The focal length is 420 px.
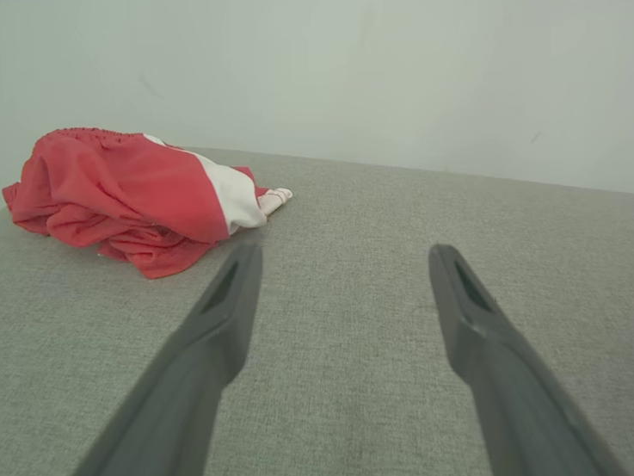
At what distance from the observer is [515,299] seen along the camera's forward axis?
0.269m

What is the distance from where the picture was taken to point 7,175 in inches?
29.56

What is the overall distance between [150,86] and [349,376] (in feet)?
1.915

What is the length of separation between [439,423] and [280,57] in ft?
1.768

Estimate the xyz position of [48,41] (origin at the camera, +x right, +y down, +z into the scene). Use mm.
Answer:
(-401, -294, 625)

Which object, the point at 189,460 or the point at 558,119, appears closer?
the point at 189,460

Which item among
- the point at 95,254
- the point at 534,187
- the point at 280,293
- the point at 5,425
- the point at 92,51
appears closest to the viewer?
the point at 5,425

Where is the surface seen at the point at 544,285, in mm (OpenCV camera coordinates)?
(156, 33, 281)

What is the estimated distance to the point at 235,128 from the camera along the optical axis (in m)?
0.656

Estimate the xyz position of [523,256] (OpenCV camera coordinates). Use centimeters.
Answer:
(15.5, 1.4, 31.0)

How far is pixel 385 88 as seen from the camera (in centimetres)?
60.0

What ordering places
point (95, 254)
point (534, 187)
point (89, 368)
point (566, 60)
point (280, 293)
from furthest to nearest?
point (566, 60) > point (534, 187) > point (95, 254) > point (280, 293) > point (89, 368)

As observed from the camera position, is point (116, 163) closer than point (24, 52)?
Yes

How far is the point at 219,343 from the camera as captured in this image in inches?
3.27

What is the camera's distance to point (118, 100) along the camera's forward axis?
2.154 ft

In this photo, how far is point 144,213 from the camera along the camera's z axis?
25.7 cm

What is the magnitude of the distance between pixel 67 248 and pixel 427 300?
263 millimetres

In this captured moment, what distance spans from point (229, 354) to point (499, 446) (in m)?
0.053

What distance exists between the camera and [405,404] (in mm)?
208

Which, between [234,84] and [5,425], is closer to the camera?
[5,425]

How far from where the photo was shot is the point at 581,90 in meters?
0.569

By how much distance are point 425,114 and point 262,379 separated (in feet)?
1.653
